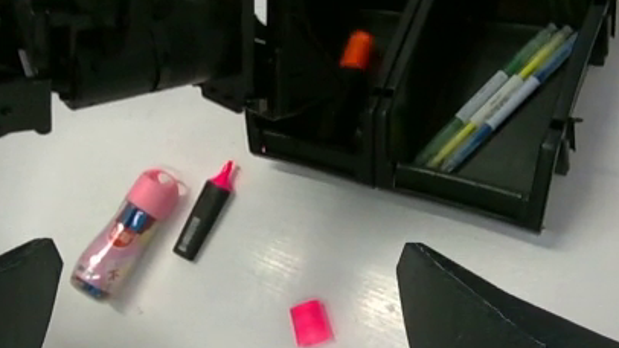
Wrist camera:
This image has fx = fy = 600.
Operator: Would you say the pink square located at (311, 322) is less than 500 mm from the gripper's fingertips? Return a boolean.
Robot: true
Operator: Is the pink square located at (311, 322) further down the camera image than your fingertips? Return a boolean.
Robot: True.
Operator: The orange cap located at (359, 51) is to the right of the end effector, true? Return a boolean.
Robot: true
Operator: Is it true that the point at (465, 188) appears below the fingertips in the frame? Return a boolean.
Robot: False.
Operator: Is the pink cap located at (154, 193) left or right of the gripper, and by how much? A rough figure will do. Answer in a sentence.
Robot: I need to move sideways to line up with the pink cap located at (154, 193), and the move is 82 mm to the left.
